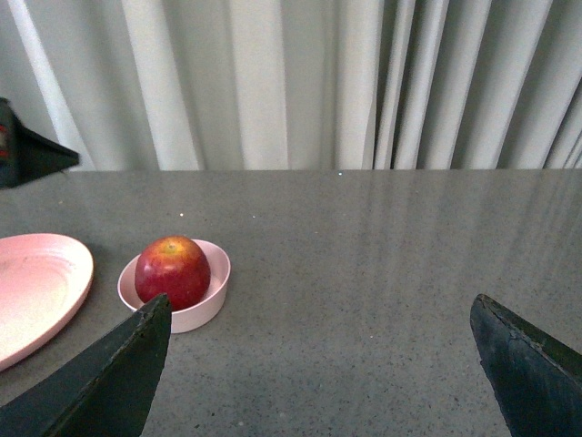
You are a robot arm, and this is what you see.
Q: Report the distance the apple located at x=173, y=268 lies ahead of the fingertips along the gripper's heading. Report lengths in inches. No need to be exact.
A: 9 in
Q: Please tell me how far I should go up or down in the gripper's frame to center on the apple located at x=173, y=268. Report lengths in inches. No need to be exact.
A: down: 6 in
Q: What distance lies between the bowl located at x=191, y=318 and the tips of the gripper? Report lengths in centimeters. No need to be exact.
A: 30 cm
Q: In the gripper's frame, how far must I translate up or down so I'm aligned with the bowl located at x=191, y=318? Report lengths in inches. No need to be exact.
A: down: 8 in
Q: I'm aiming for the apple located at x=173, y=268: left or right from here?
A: left
